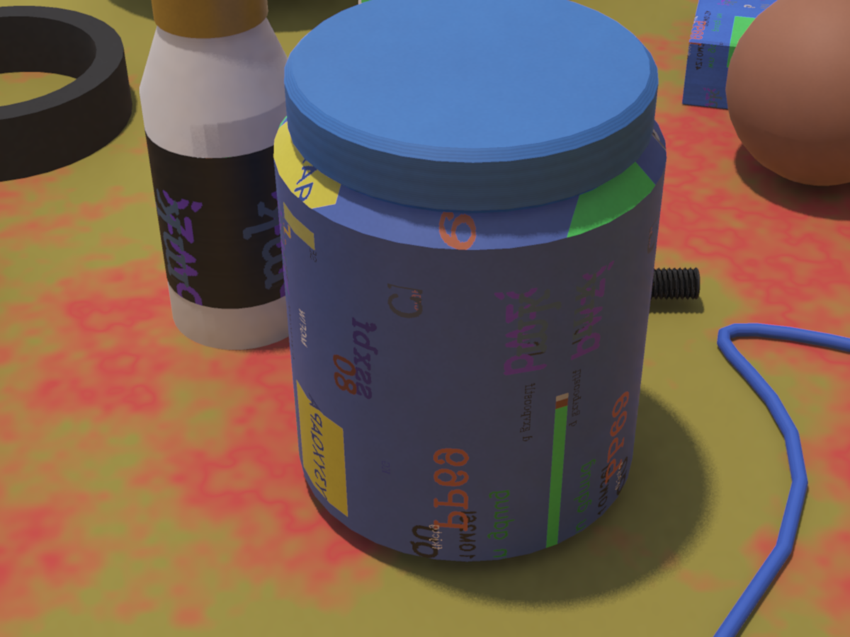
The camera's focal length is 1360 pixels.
Query: Which object, the jar at column 468, row 267 or the surface at column 746, row 18, has more distance to the camera?
Result: the surface at column 746, row 18
Query: Give the depth of the surface at column 434, row 333 relative to the camera. Use inches.
Result: 11.2 in
Query: How far into the scene is the surface at column 649, row 390, counting from the camera? Use inches.
Result: 15.2 in
